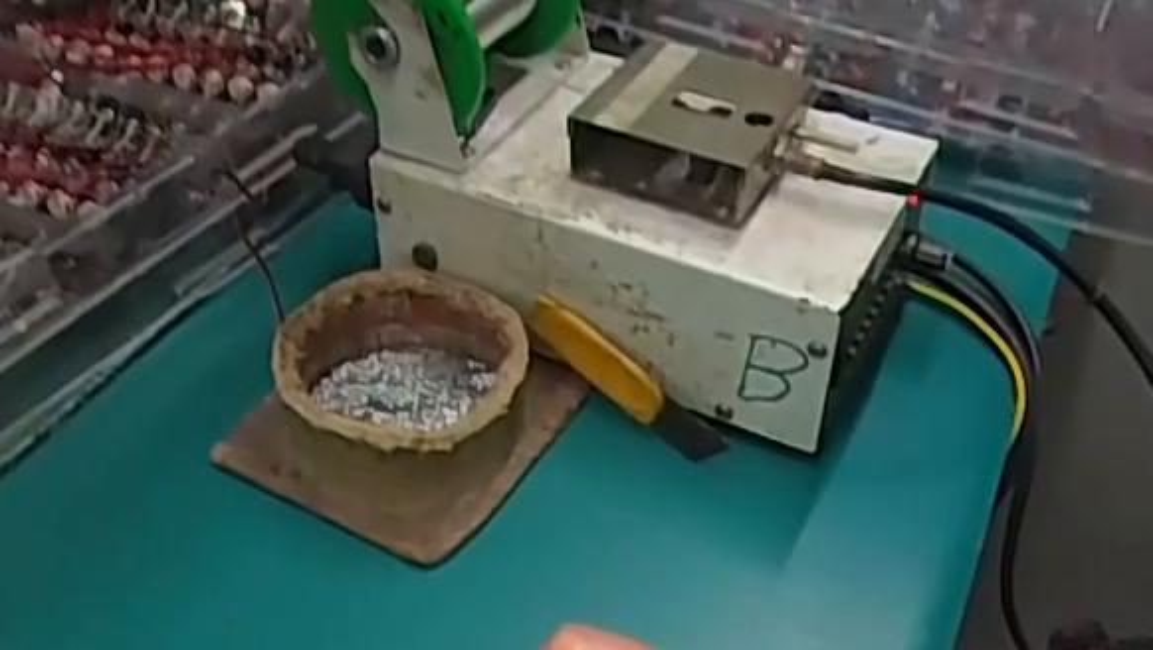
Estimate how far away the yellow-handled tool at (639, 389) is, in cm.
41.8
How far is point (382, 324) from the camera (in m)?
0.39
